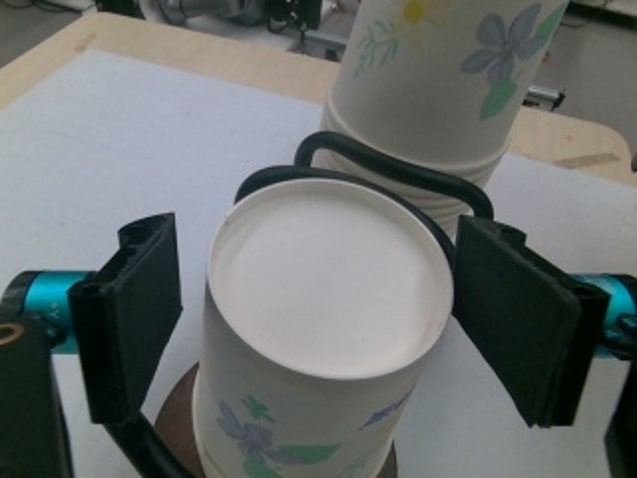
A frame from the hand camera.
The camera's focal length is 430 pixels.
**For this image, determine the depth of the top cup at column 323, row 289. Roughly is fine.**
about 10 cm

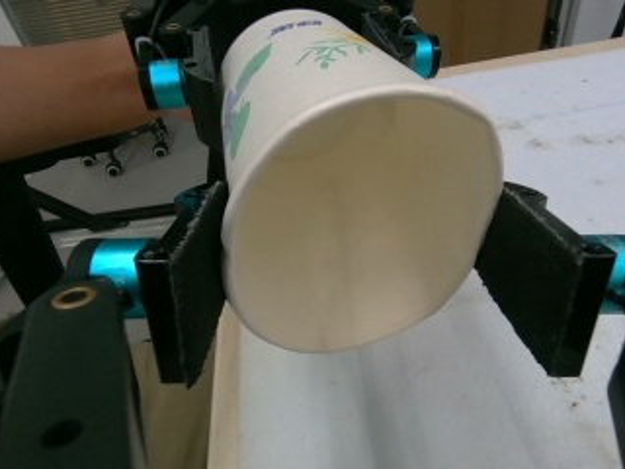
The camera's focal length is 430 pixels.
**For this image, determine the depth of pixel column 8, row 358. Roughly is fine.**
about 7 cm

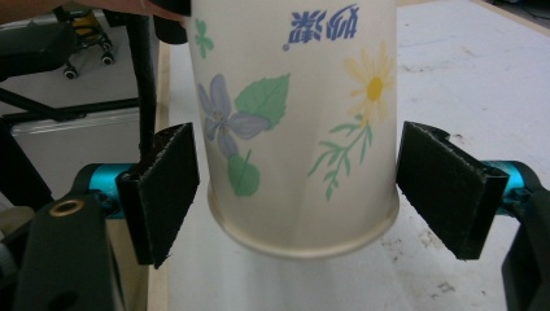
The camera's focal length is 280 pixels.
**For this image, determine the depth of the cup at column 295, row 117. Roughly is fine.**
about 7 cm

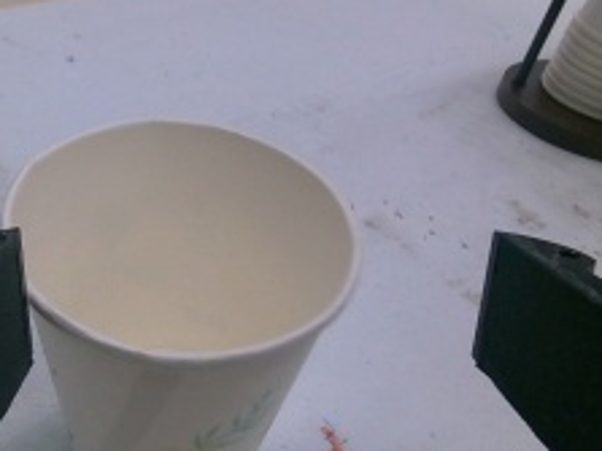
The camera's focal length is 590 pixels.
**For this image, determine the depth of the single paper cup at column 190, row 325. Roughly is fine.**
about 16 cm

